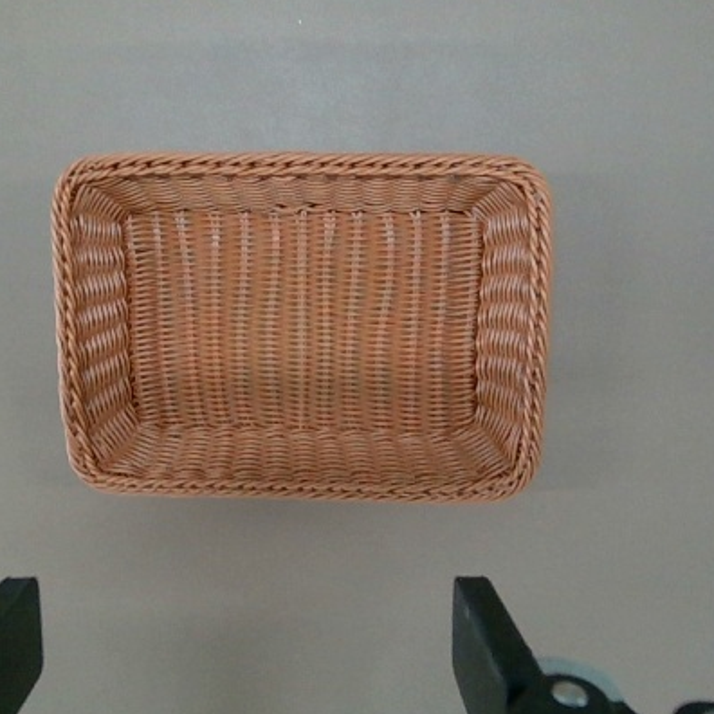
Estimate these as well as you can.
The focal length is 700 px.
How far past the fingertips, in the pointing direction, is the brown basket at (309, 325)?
Still 38.9 centimetres.

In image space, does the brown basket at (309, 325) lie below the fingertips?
No.

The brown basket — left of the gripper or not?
no

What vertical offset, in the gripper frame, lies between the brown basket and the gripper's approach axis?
Moving 3.1 centimetres up aligns it.

